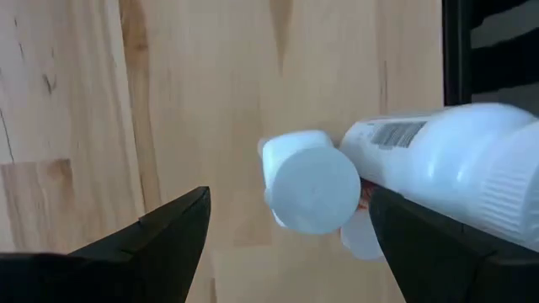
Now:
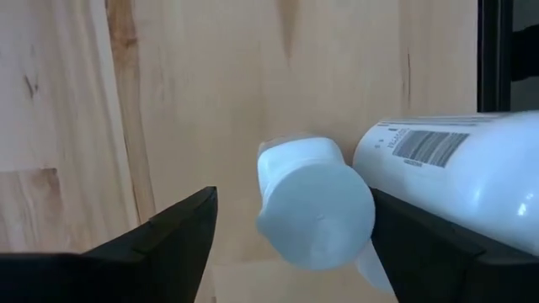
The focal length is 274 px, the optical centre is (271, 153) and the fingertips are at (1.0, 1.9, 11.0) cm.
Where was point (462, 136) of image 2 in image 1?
[421, 124]
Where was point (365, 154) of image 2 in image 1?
[349, 144]
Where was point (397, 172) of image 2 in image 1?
[375, 156]
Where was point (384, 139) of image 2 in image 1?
[364, 132]
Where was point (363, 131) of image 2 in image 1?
[347, 126]
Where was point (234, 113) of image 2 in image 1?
[234, 113]
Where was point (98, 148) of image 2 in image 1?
[109, 142]
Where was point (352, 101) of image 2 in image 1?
[337, 100]
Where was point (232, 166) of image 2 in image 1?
[233, 161]
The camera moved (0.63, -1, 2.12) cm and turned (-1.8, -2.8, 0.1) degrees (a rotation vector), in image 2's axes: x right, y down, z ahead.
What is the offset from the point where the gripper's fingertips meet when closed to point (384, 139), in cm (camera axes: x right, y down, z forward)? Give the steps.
In image 1: (364, 132)
Lens distortion: small
With the camera's turn undone = (364, 132) rotated by (1.8, 2.8, -0.1) degrees = (379, 123)
Parallax in y = 123 - 139 = -16 px
Pixels from centre = 123 - 153 = -30 px
Depth = (focal length * move down - pixels from centre * move ahead) / parallax = (274 * (-1) - (-30) * 2.12) / (-16) = (-274 - (-63.6)) / (-16) = -210.4 / (-16) = 13.2 cm
Right of the camera = (x - centre x) * depth / focal length = (384 - 271) * 13.2 / 274 = 5.4 cm
Down from the camera = (y - centre y) * depth / focal length = (139 - 153) * 13.2 / 274 = -0.7 cm
From the fingertips = (right, down, depth) - fingertips = (5.4, -0.7, 13.2) - (1.0, 1.9, 11.0) = (4.4, -2.6, 2.2) cm
Between the fingers? no
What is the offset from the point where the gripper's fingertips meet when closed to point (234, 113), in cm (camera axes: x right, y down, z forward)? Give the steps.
In image 1: (234, 113)
Lens distortion: small
With the camera's turn undone = (234, 113) rotated by (1.8, 2.8, -0.1) degrees = (247, 104)
Parallax in x = 247 - 234 = 13 px
Pixels from centre = 247 - 271 = -24 px
Depth = (focal length * move right - pixels from centre * move ahead) / parallax = (274 * 0.63 - (-24) * 2.12) / 13 = (172.62 - (-50.88)) / 13 = 223.5 / 13 = 17.2 cm
Right of the camera = (x - centre x) * depth / focal length = (234 - 271) * 17.2 / 274 = -2.3 cm
Down from the camera = (y - centre y) * depth / focal length = (113 - 153) * 17.2 / 274 = -2.5 cm
From the fingertips = (right, down, depth) - fingertips = (-2.3, -2.5, 17.2) - (1.0, 1.9, 11.0) = (-3.3, -4.4, 6.2) cm
Between the fingers? no
